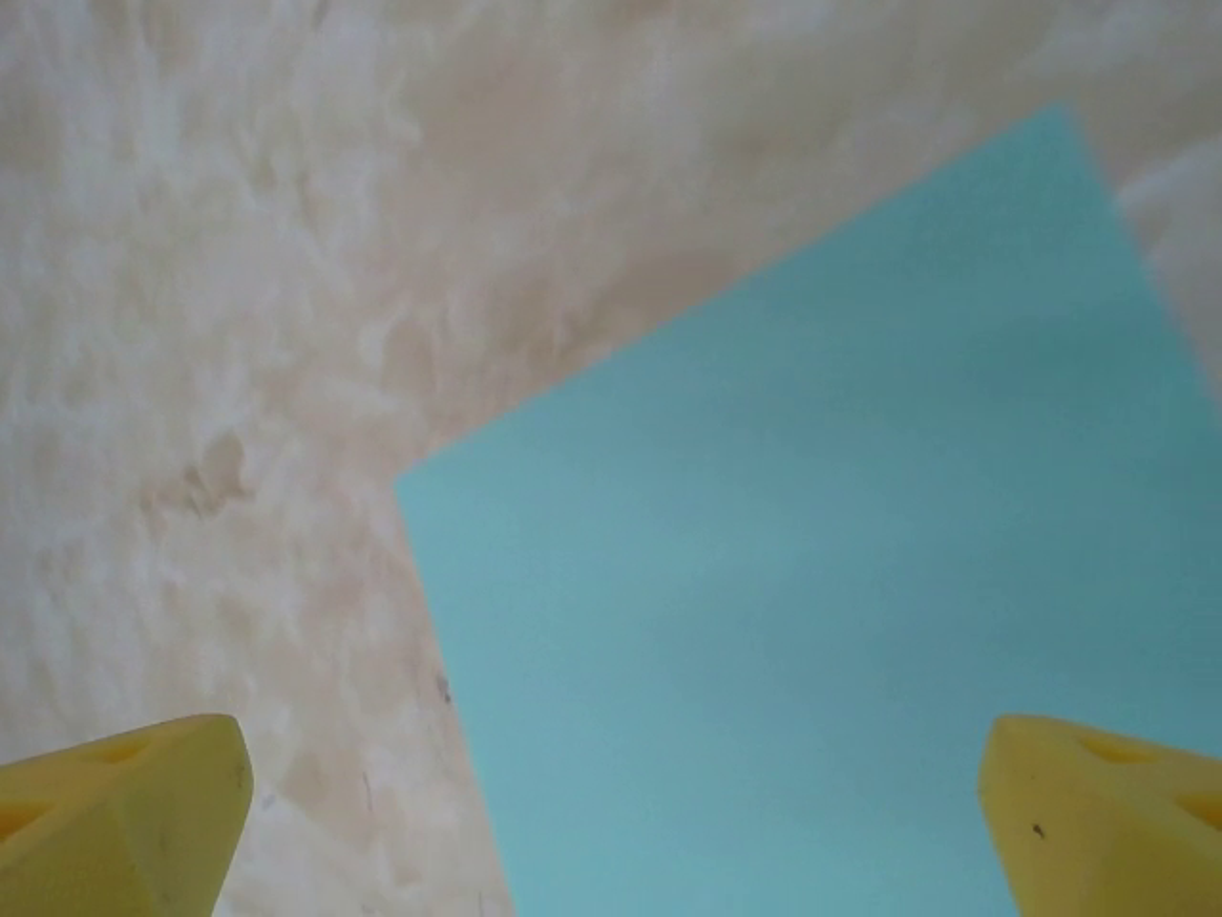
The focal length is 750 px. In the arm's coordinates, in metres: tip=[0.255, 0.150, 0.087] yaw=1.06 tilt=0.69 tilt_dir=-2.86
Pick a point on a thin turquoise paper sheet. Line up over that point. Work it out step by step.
Thin turquoise paper sheet: pixel (892, 501)
Where the gripper would land: (806, 630)
Gap right in the picture ≈ 0.018 m
Gap up in the picture ≈ 0.029 m
Picture right, in the arm's axes = (cos(yaw), sin(yaw)) = (cos(1.06), sin(1.06)) = (0.489, 0.872)
Picture up, in the arm's axes = (-sin(yaw), cos(yaw)) = (-0.872, 0.489)
Move = gap right × picture right + gap up × picture up = 0.018 × (0.489, 0.872) + 0.029 × (-0.872, 0.489) = (-0.016, 0.030) m
Target = tip + move = (0.255, 0.150) + (-0.016, 0.030) = (0.239, 0.180) m
Distance to move = √((-0.016)² + 0.030²) = 0.034 m
Already lined up (within 0.02 m)? 0.034 ≥ 0.02, so no
